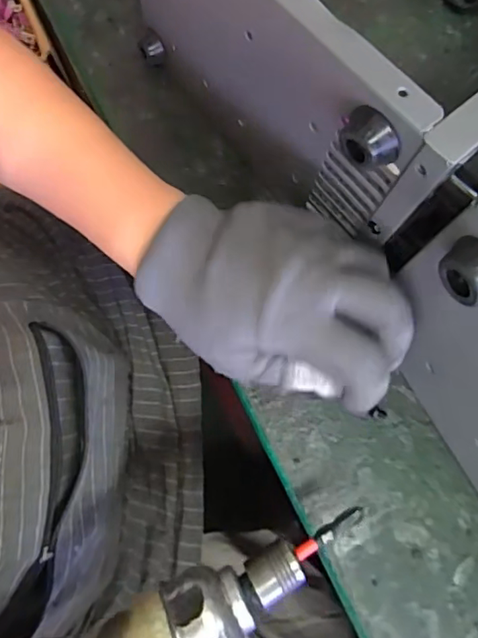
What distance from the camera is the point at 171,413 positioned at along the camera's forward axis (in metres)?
0.48

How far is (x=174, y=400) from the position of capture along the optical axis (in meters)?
0.48

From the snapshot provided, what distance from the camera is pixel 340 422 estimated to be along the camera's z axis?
0.32m

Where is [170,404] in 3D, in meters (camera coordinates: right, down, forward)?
(-0.061, 0.064, 0.480)

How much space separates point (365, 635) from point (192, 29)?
32.6 centimetres

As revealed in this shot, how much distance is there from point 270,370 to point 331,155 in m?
0.11

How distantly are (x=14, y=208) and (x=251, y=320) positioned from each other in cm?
29.8

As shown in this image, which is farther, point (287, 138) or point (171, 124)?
point (171, 124)

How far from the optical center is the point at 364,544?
1.006ft

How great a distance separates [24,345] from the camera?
32.8 centimetres

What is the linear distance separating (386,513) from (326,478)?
0.108 ft

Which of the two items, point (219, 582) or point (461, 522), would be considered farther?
point (461, 522)

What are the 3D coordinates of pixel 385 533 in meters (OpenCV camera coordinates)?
(0.071, 0.098, 0.309)

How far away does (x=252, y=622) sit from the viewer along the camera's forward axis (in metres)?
0.25

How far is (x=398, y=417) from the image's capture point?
1.052 ft

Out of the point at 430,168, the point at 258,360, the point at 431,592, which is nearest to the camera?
the point at 430,168

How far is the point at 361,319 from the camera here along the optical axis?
0.24m

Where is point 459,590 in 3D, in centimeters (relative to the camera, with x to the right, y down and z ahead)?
(10.4, 12.1, 30.9)

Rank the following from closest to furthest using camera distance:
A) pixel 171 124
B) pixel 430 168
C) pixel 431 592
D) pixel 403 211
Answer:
pixel 430 168, pixel 403 211, pixel 431 592, pixel 171 124

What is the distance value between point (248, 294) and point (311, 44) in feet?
0.38

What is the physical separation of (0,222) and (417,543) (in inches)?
14.59

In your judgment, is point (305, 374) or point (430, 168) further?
point (305, 374)

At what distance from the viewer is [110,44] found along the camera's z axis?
0.36 metres
